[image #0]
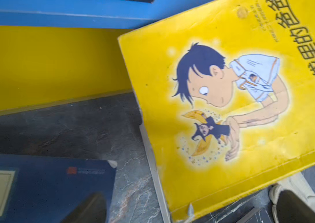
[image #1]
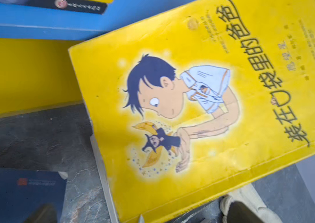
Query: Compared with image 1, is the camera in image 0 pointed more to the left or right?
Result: Left.
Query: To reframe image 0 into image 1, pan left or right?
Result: Right.
